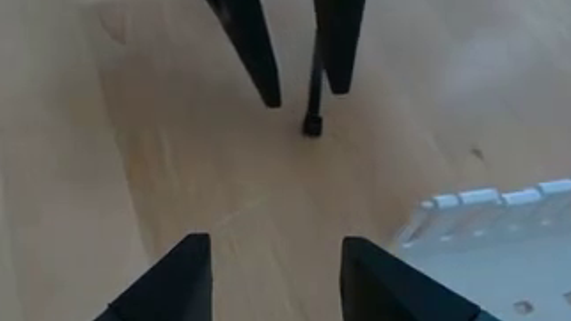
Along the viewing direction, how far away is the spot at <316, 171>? 24.1 cm.
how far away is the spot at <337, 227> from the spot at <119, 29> 13.4 cm.
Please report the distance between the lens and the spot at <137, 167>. 22.1 cm.
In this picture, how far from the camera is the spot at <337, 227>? 22.7 cm.
